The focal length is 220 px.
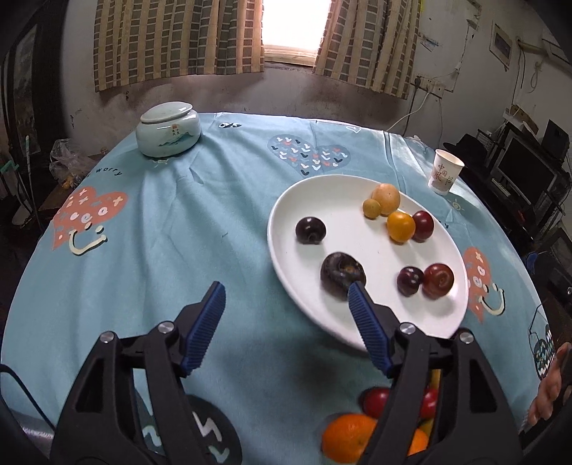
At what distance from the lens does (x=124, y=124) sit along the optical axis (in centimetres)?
84.6

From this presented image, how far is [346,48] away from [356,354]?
3.264 feet

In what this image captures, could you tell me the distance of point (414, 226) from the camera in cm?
24.6

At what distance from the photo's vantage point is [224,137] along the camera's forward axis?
416 millimetres

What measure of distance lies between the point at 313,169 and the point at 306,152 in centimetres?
5.7

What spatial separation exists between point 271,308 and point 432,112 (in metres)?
1.322

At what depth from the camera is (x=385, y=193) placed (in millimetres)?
285

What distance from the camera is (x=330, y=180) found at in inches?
11.90

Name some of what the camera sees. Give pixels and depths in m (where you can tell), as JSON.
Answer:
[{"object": "curtained window", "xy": [289, 28]}, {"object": "lidded jar", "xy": [167, 129], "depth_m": 0.321}, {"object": "paper cup", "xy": [445, 171], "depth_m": 0.352}, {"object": "white plate", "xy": [282, 229], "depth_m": 0.233}, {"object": "blue tablecloth", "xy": [171, 250], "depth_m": 0.219}]

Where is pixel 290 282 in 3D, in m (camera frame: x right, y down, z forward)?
(0.004, 0.047, 0.182)

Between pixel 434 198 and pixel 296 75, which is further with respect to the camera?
pixel 296 75

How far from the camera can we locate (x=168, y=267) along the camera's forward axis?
0.204 metres

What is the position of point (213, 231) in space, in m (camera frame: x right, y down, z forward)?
(-0.084, 0.005, 0.246)

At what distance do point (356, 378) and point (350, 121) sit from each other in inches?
43.64

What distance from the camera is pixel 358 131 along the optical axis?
523 millimetres

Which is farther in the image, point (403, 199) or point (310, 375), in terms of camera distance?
point (403, 199)

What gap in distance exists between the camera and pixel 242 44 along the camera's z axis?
635mm

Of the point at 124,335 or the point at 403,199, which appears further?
the point at 403,199
